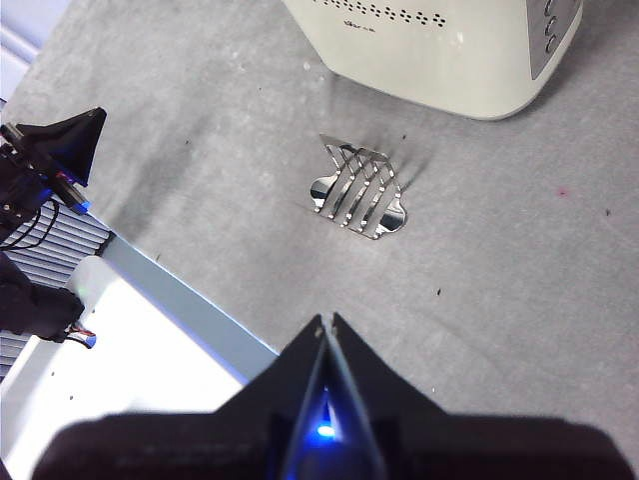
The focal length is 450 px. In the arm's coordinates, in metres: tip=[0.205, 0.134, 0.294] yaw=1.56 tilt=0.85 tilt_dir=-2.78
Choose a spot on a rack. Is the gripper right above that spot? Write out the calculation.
Rack: at (358, 191)
Going straight down, the gripper lands at: (458, 406)
Gap right in the picture ≈ -0.077 m
Gap up in the picture ≈ 0.210 m
Picture right, in the arm's axes = (cos(yaw), sin(yaw)) = (cos(1.56), sin(1.56)) = (0.011, 1.000)
Picture up, in the arm's axes = (-sin(yaw), cos(yaw)) = (-1.000, 0.011)
Move = gap right × picture right + gap up × picture up = -0.077 × (0.011, 1.000) + 0.210 × (-1.000, 0.011) = (-0.211, -0.075) m
Target = tip + move = (0.205, 0.134) + (-0.211, -0.075) = (-0.006, 0.059) m
Distance to move = √((-0.211)² + (-0.075)²) = 0.224 m
Lined up (within 0.02 m)? 0.224 ≥ 0.02, so no
